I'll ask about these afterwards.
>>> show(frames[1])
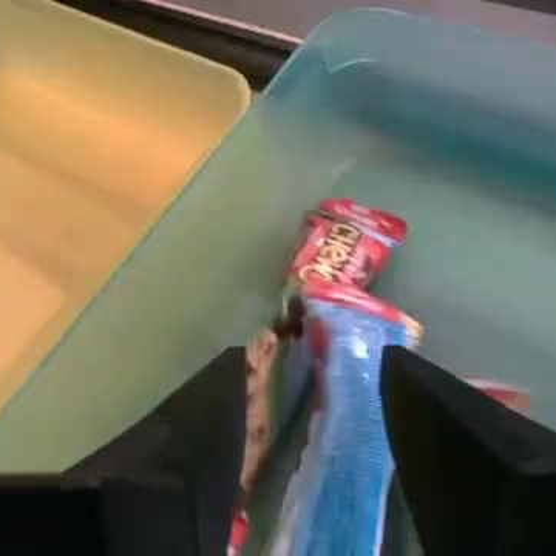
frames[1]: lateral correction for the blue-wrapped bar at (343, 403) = right
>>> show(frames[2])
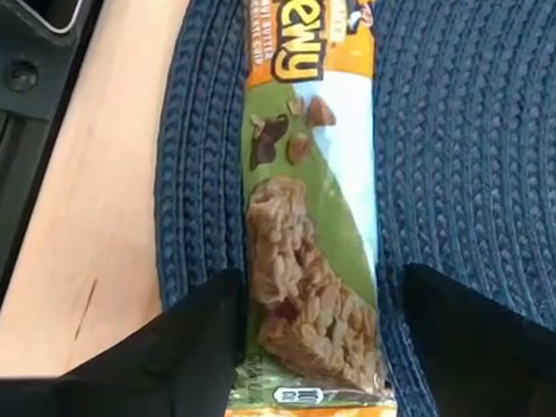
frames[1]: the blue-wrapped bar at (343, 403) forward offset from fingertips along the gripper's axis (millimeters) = 33
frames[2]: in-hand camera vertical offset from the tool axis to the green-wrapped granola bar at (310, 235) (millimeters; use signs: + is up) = +18
